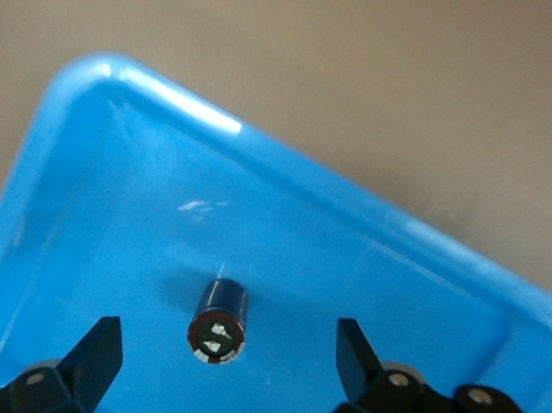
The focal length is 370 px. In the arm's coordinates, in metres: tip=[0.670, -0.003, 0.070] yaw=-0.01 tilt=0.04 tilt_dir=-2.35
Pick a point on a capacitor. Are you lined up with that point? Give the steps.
Capacitor: pixel (216, 329)
Going straight down, the gripper lands at: (234, 310)
Offset right in the image ≈ -0.009 m
Offset up in the image ≈ -0.007 m
Image right, in the arm's axes = (cos(yaw), sin(yaw)) = (cos(-0.01), sin(-0.01)) = (1.000, -0.010)
Image up, in the arm's axes = (-sin(yaw), cos(yaw)) = (0.010, 1.000)
Move = offset right × image right + offset up × image up = -0.009 × (1.000, -0.010) + (-0.007) × (0.010, 1.000) = (-0.009, -0.007) m
New position = tip + move = (0.670, -0.003) + (-0.009, -0.007) = (0.661, -0.010) m
Distance to move = √((-0.009)² + (-0.007)²) = 0.011 m
Lined up (within 0.02 m)? 0.011 < 0.02, so yes
